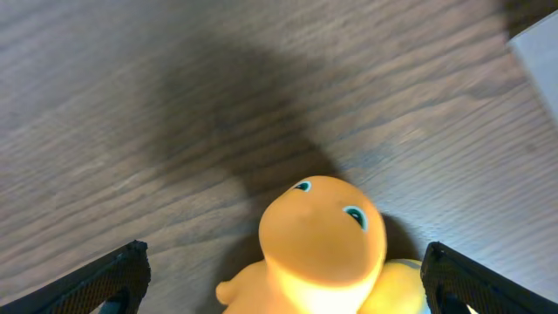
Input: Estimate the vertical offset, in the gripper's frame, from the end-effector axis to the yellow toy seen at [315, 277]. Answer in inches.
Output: down by 1.0
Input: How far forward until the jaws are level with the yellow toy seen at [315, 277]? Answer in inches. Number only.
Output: 0.5
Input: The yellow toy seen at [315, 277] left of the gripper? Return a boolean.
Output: false
